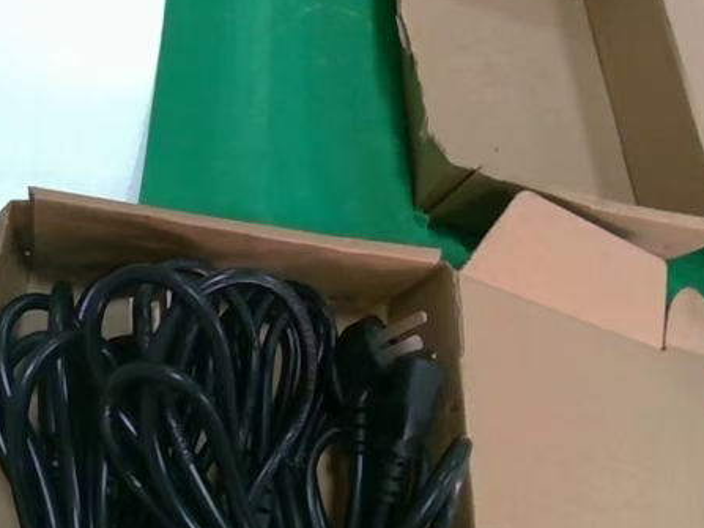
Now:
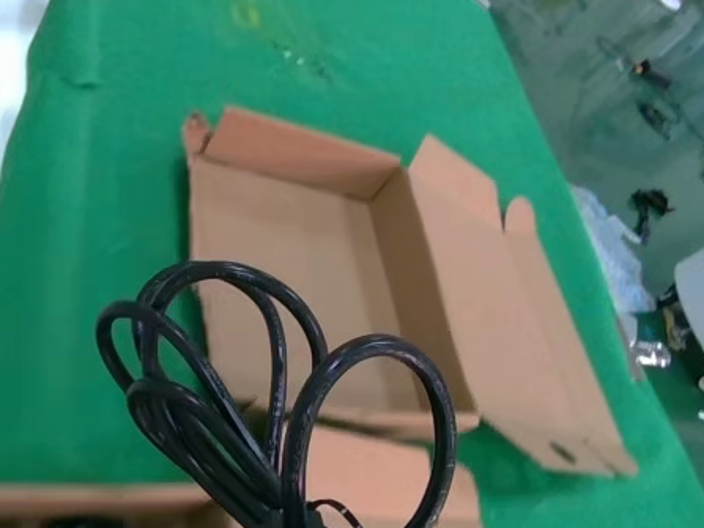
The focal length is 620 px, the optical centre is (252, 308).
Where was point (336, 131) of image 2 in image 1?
out of view
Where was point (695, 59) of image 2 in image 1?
out of view
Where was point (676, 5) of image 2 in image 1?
out of view
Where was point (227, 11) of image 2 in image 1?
out of view
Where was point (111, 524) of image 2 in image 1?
[312, 290]
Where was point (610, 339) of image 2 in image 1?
out of view
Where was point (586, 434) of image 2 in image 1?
out of view
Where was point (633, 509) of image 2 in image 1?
out of view
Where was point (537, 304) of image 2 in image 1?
out of view
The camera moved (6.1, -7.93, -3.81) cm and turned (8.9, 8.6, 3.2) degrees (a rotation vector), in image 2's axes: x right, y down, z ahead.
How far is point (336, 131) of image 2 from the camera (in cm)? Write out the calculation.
In image 1: out of view, so can't triangulate
Estimated depth ≈ 61.7 cm
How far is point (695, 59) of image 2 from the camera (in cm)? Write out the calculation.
In image 1: out of view, so can't triangulate
Estimated depth ≈ 405.6 cm
